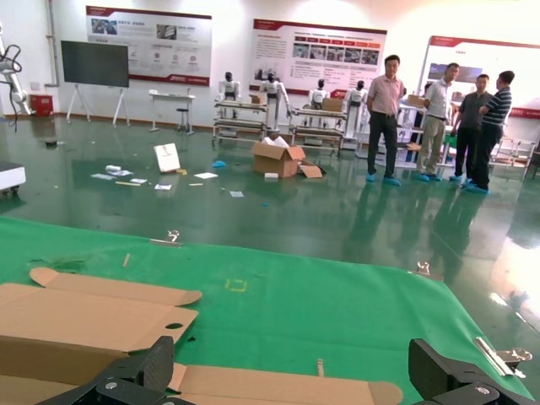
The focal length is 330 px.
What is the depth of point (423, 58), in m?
5.57
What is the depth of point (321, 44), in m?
5.73
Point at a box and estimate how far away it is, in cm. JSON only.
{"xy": [271, 159], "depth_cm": 428.2}
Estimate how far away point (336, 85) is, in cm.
593.2
